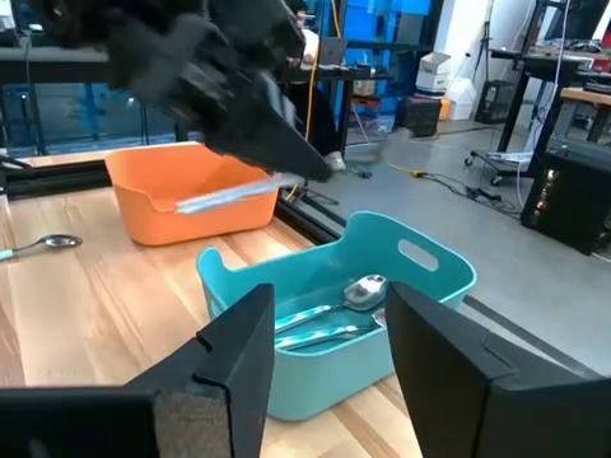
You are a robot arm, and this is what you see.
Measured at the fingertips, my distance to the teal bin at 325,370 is 17 centimeters.
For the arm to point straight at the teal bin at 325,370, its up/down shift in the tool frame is 12 centimeters down.
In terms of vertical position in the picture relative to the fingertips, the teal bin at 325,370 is further down.
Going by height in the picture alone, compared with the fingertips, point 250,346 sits lower.
